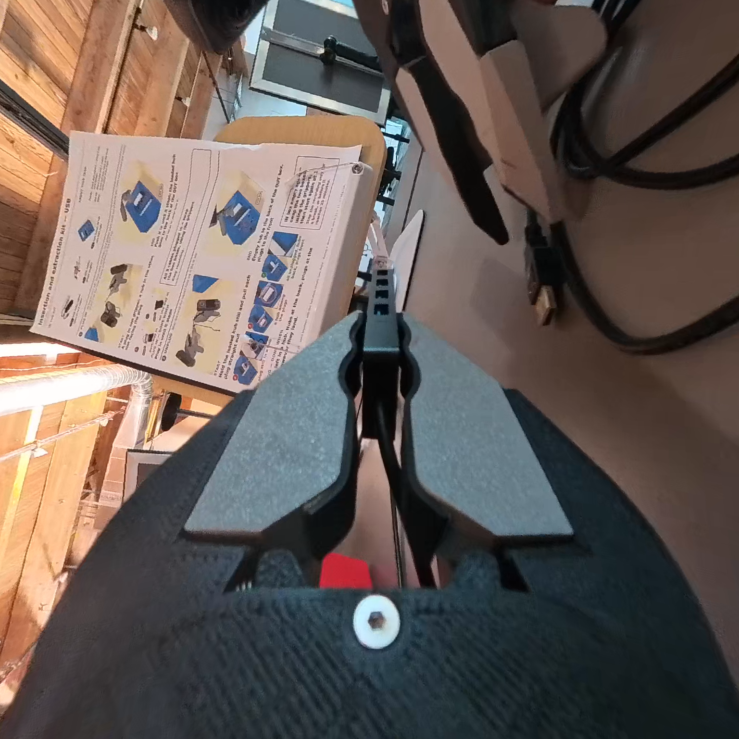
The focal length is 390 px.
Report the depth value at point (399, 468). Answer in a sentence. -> It's 10.2 cm away.
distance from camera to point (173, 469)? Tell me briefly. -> Close to 7.7 cm.
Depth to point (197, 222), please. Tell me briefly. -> Approximately 46.2 cm.
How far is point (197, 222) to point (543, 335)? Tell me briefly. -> Roughly 43.8 cm.
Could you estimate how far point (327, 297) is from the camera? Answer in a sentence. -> It's roughly 36.8 cm from the lens.
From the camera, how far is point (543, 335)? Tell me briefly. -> Looks like 16.9 cm.
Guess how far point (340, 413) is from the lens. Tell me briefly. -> Maybe 8.8 cm.
